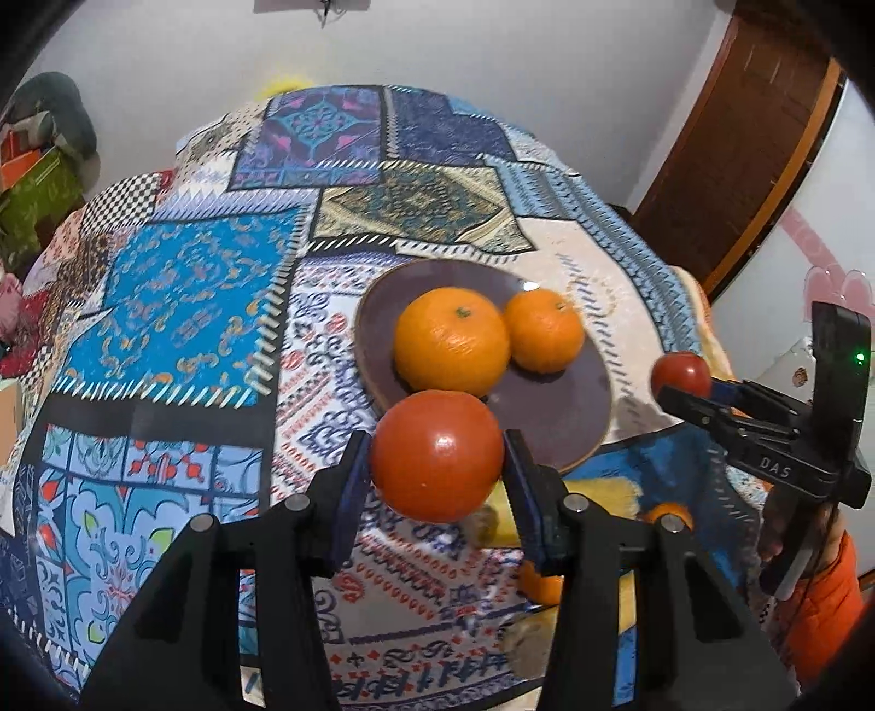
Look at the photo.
To grasp the red tomato, the gripper must open about 1.7 inches.
As the crow flies, the orange at x=542, y=586 to the dark purple plate at x=553, y=416 is 4.6 inches.
The direct distance between the patchwork cloth at x=180, y=307 and the red tomato at x=438, y=454 works out to 9.2 inches.
From the lens, the patchwork cloth is about 7.8 inches away.
